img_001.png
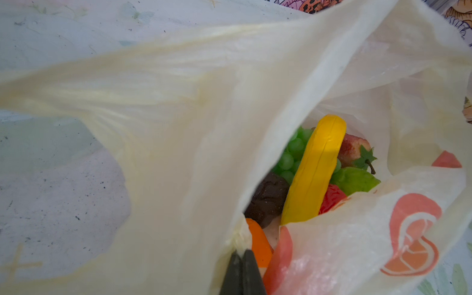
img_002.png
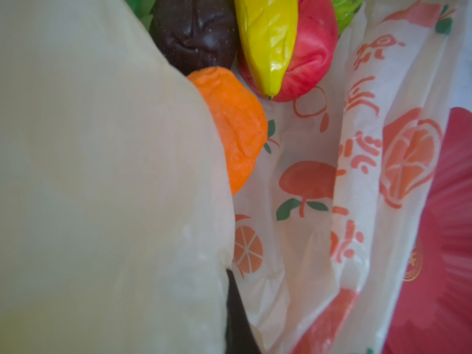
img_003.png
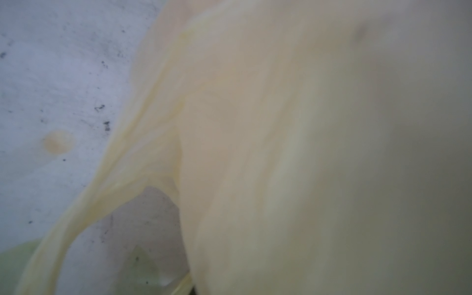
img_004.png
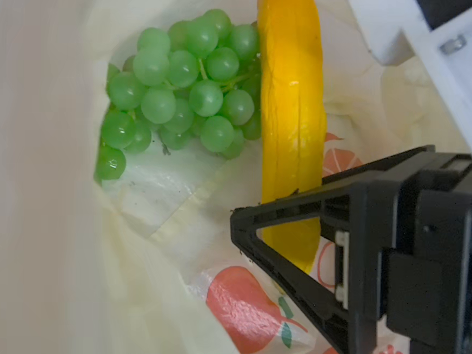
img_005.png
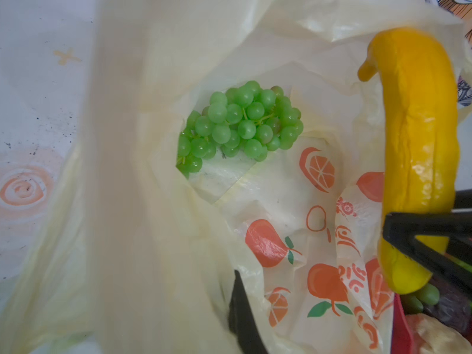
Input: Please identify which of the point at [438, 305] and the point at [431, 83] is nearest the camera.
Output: The point at [431, 83]
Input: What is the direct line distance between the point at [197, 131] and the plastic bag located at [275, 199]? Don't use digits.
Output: Twelve centimetres
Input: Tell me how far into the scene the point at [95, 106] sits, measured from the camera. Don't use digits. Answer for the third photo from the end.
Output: Ten centimetres
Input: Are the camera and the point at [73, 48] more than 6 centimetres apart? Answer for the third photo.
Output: Yes
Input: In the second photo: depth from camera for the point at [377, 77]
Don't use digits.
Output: Eleven centimetres
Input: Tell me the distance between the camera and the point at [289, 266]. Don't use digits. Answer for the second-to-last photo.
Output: Seventeen centimetres
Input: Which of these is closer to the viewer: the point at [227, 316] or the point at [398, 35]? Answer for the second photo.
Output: The point at [227, 316]
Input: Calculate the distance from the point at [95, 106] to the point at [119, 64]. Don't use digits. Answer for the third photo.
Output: Three centimetres
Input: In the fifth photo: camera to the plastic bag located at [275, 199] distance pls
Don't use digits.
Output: Twenty-four centimetres
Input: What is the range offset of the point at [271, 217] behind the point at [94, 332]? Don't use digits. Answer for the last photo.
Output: Eight centimetres
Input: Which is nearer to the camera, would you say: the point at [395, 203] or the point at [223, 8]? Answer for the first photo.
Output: The point at [395, 203]
